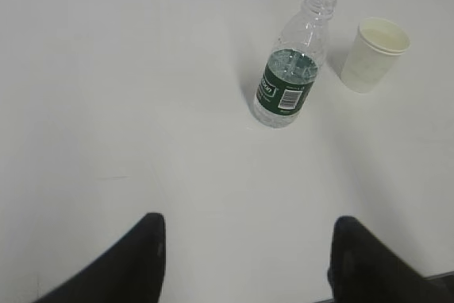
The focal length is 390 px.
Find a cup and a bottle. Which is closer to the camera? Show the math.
Cup: at (372, 53), depth ≈ 51.2 cm
Bottle: at (293, 79), depth ≈ 42.6 cm
Depths: 42.6 < 51.2
Answer: bottle
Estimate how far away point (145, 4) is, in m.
0.607
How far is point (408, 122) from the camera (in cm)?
54.7
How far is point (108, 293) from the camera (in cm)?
7.6
